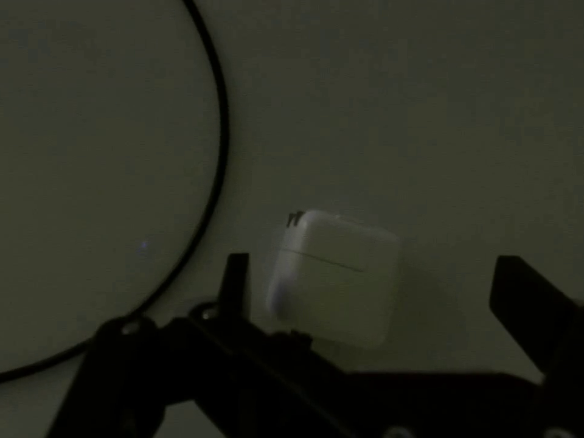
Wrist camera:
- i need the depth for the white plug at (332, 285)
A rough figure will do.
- 16cm.
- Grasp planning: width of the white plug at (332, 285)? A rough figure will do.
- Roughly 5cm.
